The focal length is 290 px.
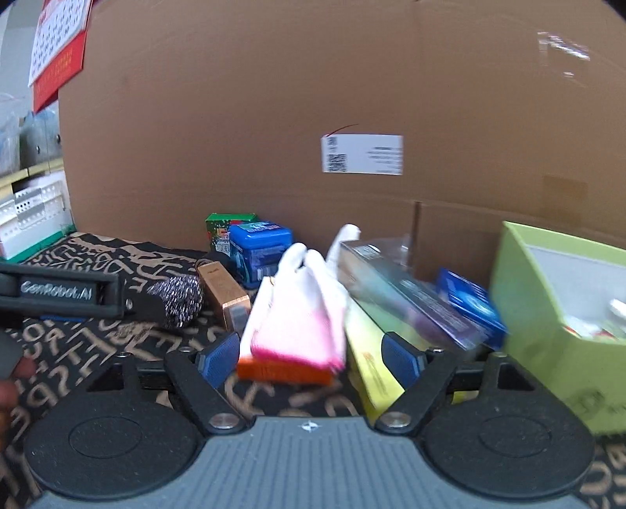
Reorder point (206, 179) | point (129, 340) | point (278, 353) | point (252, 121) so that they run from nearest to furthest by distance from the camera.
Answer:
point (278, 353), point (129, 340), point (252, 121), point (206, 179)

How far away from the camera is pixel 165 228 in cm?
34.8

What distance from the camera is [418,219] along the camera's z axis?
0.889 feet

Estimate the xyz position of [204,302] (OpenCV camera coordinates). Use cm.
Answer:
(-9.8, 3.8, 26.0)

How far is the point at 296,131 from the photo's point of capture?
25.9 centimetres

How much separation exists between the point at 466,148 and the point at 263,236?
0.214 meters

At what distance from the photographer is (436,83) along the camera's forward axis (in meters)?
0.208

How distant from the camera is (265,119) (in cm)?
25.9

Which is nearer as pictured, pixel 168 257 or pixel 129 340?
pixel 129 340

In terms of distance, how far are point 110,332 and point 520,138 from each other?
0.438 m

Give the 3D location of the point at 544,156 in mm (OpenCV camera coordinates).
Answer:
(240, -107, 206)

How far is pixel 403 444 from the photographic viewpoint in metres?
0.046

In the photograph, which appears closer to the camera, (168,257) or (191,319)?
(191,319)

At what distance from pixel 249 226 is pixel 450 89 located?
243 mm

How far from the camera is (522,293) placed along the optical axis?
15.8cm

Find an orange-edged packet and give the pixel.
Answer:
(285, 372)

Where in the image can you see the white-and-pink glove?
(309, 309)

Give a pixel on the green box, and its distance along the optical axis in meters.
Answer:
[547, 313], 0.118 meters

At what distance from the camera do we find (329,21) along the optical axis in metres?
0.200

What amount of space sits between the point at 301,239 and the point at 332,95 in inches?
5.96
